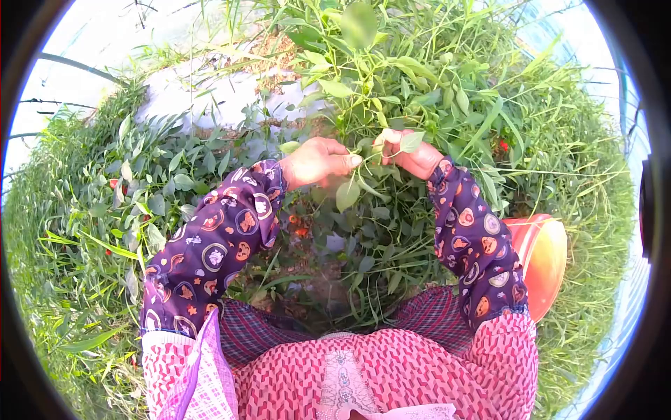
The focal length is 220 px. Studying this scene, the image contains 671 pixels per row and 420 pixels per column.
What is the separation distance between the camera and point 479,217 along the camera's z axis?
28.8cm

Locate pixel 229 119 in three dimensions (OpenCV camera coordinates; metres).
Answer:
(-0.357, -0.318, 0.661)

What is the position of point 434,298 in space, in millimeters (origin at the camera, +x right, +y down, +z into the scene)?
(199, 171, 348)

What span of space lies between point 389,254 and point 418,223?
0.134m

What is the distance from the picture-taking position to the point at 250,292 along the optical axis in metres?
0.568

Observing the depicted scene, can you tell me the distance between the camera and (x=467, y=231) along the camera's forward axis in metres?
0.290

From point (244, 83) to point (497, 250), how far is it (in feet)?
2.827

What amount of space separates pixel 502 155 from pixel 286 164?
1.023 m

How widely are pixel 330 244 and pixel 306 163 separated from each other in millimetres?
390

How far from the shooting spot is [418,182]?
0.450m

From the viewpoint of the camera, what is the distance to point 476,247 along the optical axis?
283mm

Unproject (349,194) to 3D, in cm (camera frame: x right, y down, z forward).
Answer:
(3.4, -2.4, 36.0)

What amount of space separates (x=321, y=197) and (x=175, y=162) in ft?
1.062

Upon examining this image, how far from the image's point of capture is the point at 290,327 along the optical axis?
0.543m

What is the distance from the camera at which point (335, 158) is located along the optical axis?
32.4 centimetres

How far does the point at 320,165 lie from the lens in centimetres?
30.6

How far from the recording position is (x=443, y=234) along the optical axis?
1.140 feet

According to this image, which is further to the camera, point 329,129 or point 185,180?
point 329,129

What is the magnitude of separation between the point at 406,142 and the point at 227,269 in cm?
32.9
